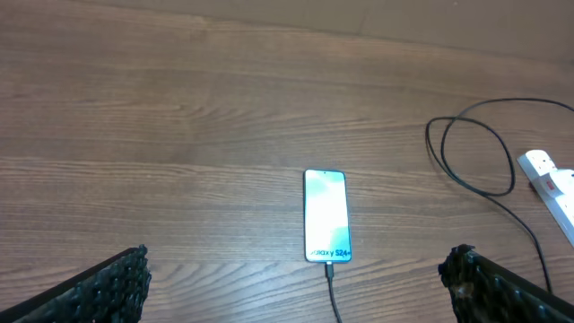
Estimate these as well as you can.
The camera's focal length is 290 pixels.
The phone at x=327, y=231: how wide?
(A) 35.1 centimeters
(B) 7.7 centimeters
(C) 75.2 centimeters
(D) 16.4 centimeters
B

From this vantage point, how far off is the phone at x=327, y=231?
(A) 24.5 centimeters
(B) 6.4 centimeters
(C) 12.5 centimeters
(D) 48.0 centimeters
D

Quick question, how long is the phone at x=327, y=231?
(A) 15.8 centimeters
(B) 33.0 centimeters
A

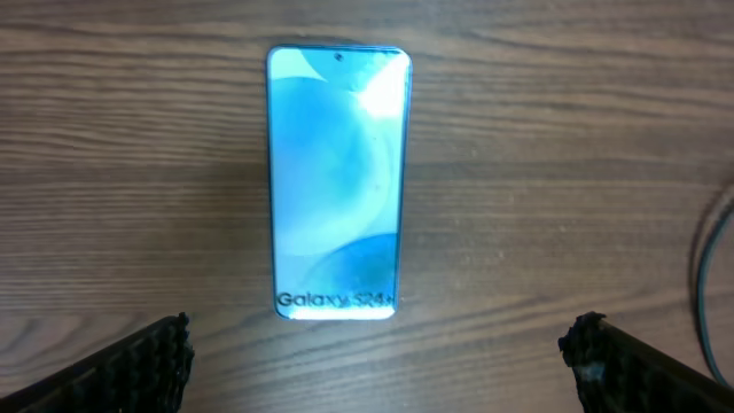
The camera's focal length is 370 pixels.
From this vantage point, how far off is the phone at x=337, y=85?
(A) 9.4 centimeters
(B) 19.4 centimeters
B

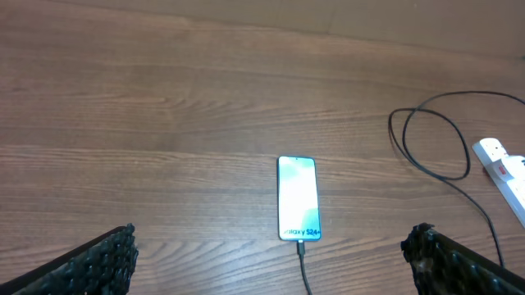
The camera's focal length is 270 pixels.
From this vantage point, how far off is the socket strip at x=489, y=150?
(A) 89.4 centimeters
(B) 61.1 centimeters
B

